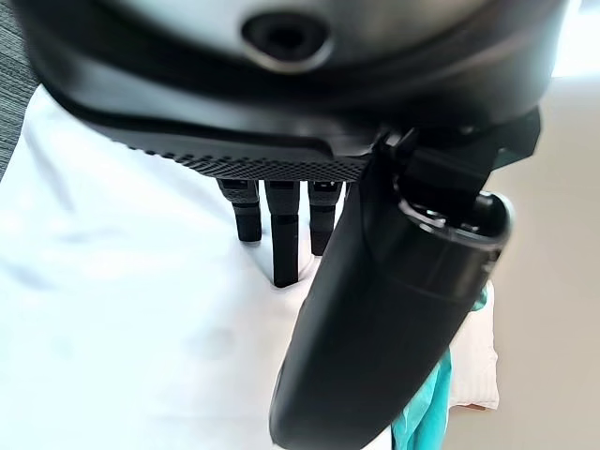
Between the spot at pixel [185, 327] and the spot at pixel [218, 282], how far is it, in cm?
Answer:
3.1 centimetres
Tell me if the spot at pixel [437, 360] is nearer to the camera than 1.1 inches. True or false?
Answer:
false
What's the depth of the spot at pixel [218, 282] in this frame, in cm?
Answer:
17.4 centimetres
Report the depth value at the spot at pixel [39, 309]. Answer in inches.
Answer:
6.7 inches
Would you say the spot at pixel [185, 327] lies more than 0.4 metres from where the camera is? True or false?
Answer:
false
